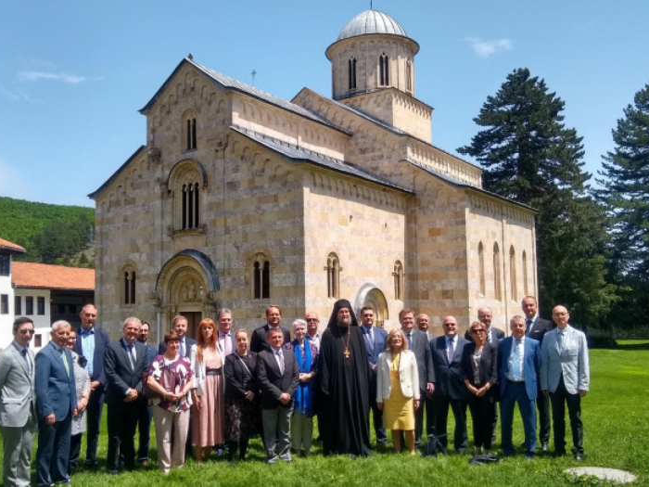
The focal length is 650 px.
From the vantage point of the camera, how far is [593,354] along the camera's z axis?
31.7 m

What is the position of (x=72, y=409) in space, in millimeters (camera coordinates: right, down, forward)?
(-2936, 1935, 7489)

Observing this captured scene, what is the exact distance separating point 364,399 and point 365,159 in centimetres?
1614

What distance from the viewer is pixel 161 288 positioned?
19731mm

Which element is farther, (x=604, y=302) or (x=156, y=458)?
(x=604, y=302)

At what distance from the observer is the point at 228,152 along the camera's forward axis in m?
19.5

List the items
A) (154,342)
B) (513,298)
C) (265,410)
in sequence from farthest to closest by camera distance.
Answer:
1. (513,298)
2. (154,342)
3. (265,410)

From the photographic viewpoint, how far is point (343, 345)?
29.9 feet

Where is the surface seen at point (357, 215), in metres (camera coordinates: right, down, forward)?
(1.01, -0.86, 20.03)

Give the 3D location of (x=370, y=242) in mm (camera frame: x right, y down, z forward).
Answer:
(1435, -30, 20483)

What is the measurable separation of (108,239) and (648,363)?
22270mm

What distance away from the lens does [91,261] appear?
251 feet

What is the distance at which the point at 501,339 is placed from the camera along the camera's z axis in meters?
9.64

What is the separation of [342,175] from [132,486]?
43.0 feet

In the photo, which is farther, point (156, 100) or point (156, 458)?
point (156, 100)

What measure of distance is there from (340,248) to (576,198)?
2394 centimetres

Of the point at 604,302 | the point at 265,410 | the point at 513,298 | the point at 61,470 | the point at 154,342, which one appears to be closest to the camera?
the point at 61,470

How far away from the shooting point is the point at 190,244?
64.7ft

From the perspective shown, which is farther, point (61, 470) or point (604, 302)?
point (604, 302)

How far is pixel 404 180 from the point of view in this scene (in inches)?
913

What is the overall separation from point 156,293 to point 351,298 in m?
5.94

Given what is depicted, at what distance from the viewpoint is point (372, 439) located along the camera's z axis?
1031cm

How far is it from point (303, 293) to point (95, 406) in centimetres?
934
